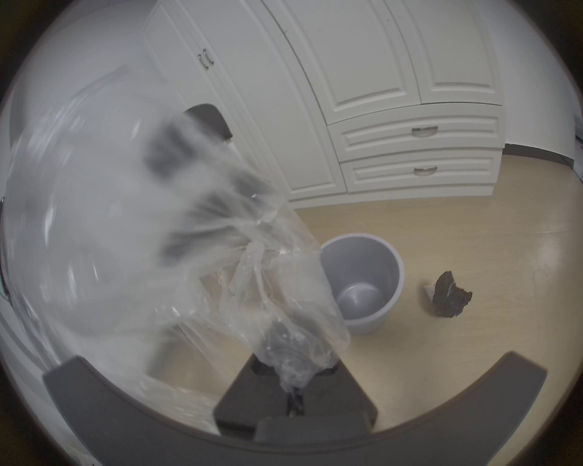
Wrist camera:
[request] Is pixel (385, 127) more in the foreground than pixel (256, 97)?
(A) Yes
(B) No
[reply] (A)
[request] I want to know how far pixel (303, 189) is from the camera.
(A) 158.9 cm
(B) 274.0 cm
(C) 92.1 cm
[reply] (C)
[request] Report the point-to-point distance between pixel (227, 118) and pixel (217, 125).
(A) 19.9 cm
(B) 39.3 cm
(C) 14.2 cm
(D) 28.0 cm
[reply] (D)
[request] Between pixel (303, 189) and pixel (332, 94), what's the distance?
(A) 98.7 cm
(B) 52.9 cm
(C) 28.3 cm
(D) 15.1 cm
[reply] (B)
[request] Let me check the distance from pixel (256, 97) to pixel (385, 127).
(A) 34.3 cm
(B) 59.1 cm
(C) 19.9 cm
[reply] (B)
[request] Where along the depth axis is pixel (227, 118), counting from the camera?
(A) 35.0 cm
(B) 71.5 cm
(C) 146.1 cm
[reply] (B)
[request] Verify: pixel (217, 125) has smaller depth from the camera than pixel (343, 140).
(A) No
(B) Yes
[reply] (B)
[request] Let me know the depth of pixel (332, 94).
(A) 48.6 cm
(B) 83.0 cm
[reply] (A)
